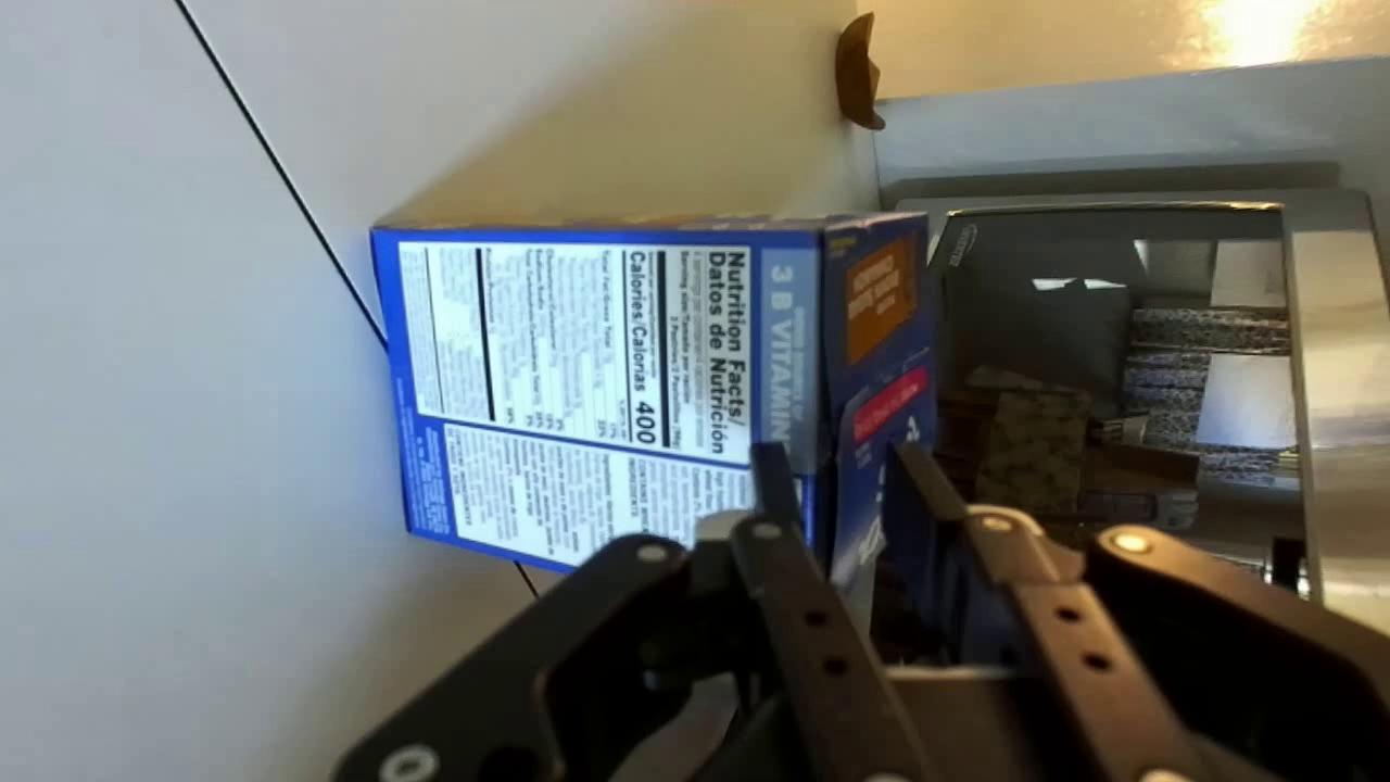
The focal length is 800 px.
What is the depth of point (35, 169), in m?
0.160
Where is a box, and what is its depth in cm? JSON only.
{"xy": [620, 349], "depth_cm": 18.9}
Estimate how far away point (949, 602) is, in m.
0.132
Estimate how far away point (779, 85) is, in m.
0.449
